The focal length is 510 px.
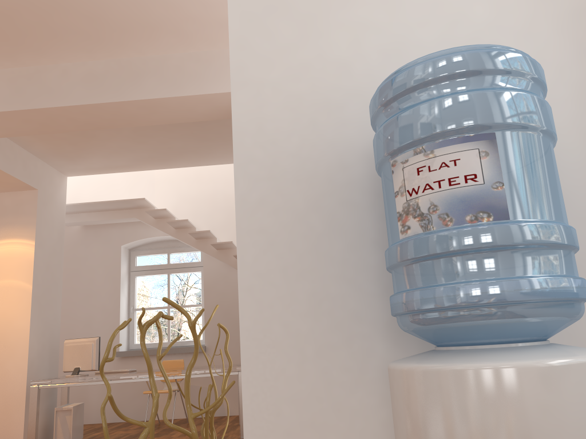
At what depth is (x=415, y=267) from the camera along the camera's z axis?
0.96 m

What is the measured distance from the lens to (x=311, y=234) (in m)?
1.35

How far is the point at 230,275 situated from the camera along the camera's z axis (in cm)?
781

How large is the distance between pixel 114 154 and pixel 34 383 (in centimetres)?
278

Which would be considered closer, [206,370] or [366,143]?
[366,143]

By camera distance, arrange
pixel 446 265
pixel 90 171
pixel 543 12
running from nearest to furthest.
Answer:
pixel 446 265 < pixel 543 12 < pixel 90 171

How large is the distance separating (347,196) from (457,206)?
476mm

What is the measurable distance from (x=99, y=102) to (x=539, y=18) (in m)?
3.62

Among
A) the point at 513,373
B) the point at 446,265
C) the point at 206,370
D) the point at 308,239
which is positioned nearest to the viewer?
the point at 513,373

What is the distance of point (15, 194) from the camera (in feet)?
20.5

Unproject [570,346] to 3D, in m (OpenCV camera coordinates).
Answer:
(0.51, 0.23, 0.93)

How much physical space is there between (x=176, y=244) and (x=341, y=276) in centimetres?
731

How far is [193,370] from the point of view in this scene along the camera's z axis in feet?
18.1

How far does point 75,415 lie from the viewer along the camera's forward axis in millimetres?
5889

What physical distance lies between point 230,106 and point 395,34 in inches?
122

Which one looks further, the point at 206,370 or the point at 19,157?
the point at 19,157

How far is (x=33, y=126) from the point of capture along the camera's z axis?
456 centimetres

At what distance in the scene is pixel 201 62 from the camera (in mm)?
4255

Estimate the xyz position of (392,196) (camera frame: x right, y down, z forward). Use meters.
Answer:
(0.20, -0.05, 1.04)

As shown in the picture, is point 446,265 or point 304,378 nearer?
point 446,265

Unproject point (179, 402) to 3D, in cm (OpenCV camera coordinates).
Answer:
(-165, 268, 741)

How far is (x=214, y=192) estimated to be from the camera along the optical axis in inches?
320

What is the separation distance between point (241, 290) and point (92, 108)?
11.6ft
